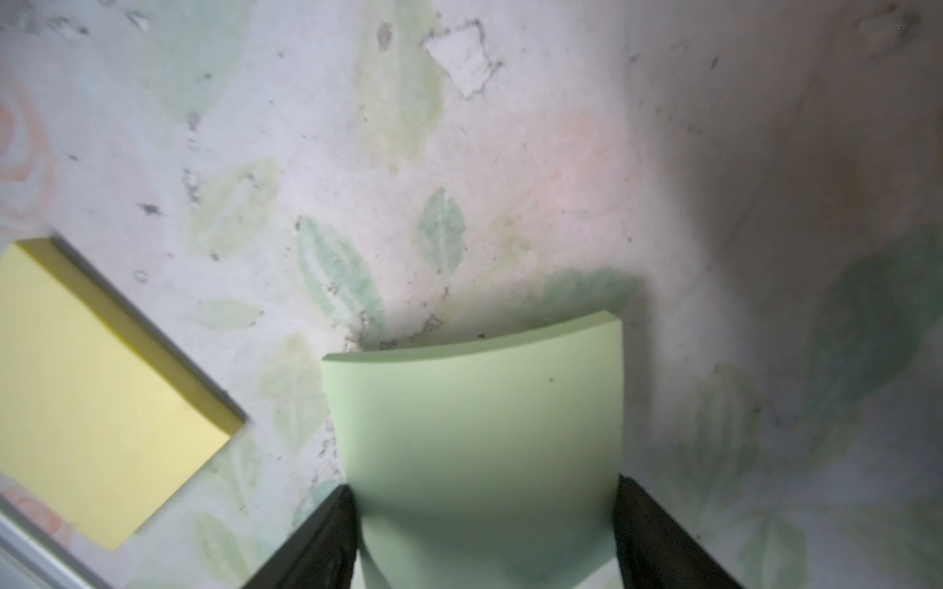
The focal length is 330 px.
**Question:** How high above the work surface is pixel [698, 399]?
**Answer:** 0 cm

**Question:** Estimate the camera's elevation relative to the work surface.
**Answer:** 9 cm

